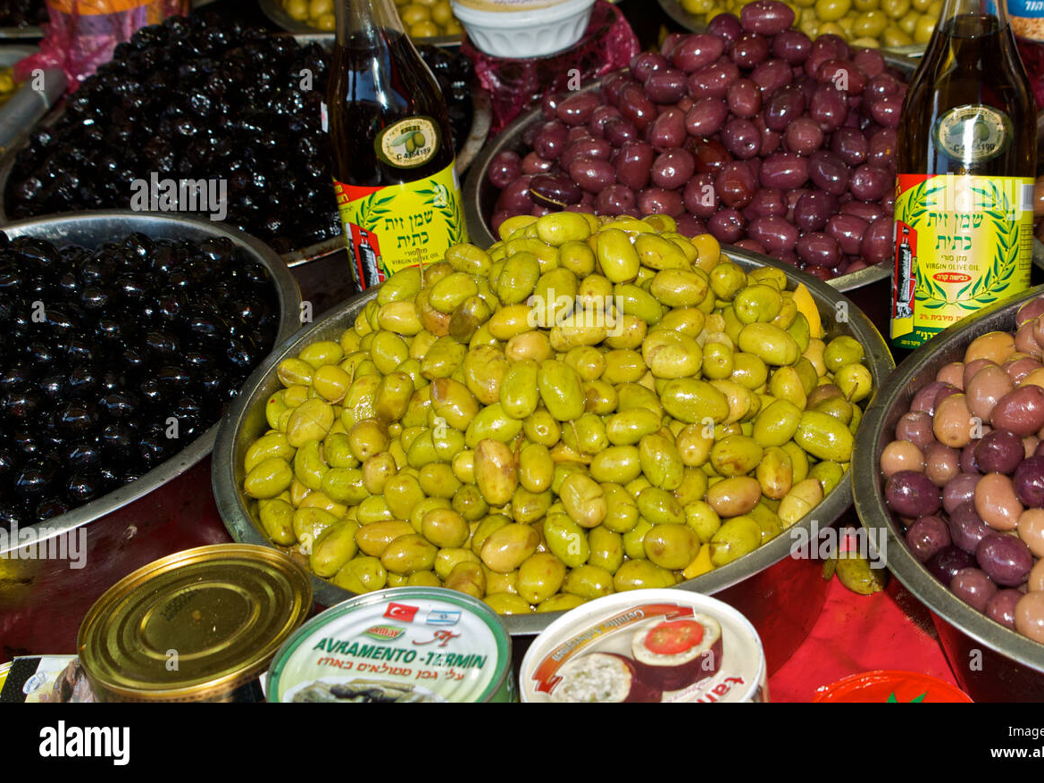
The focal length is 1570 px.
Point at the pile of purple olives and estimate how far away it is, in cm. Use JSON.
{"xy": [727, 143], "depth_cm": 104.5}
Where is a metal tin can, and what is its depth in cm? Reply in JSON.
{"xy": [397, 652], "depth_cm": 63.1}
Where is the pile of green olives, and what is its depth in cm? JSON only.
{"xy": [559, 420], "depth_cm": 77.5}
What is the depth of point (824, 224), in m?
1.02
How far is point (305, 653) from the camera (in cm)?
62.9
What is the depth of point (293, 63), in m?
1.21
